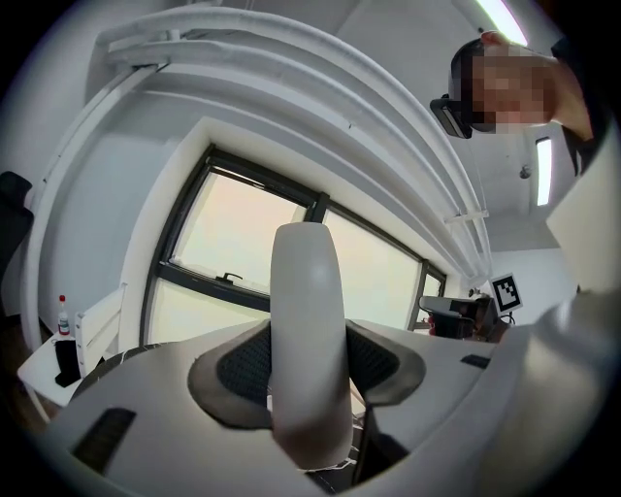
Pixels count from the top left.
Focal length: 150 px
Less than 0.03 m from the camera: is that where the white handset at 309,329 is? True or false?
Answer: False
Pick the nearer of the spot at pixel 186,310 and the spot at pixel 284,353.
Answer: The spot at pixel 284,353
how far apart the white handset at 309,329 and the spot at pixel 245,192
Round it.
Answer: 1.10 m
